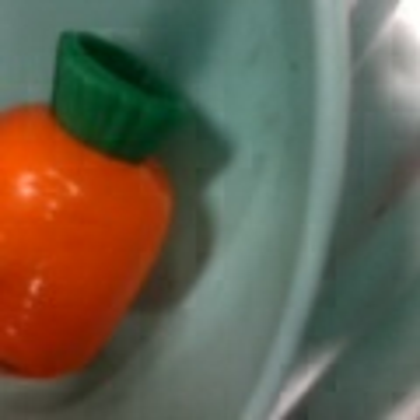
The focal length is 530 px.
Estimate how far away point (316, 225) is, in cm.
4.5
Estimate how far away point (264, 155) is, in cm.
8.9
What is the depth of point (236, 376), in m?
0.06
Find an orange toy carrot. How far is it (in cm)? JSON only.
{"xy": [85, 208], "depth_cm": 7.6}
